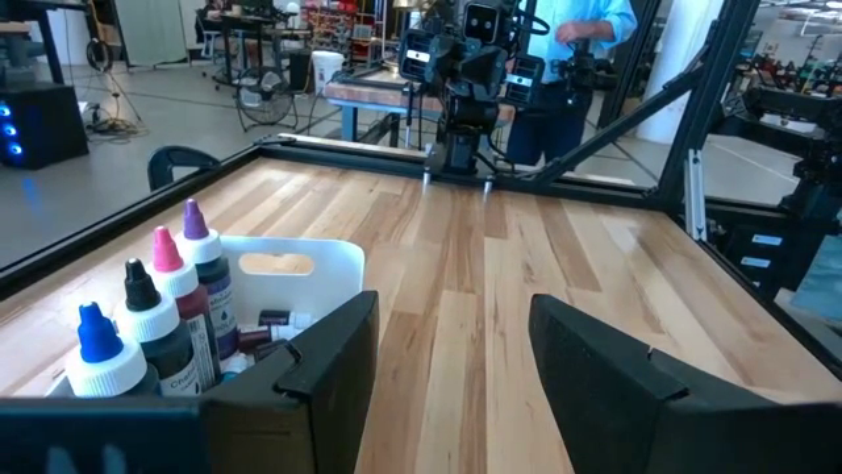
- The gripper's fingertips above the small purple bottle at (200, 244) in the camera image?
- No.
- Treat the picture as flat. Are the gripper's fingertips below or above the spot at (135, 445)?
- The gripper's fingertips appear above the spot at (135, 445) in the picture.
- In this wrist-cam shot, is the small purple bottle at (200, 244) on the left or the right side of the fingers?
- Left, no doubt.
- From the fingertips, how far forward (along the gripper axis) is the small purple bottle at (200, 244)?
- Around 16.3 centimeters forward.
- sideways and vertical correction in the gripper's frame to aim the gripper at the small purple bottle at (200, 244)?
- Go 15.8 centimeters left and 4.1 centimeters down.
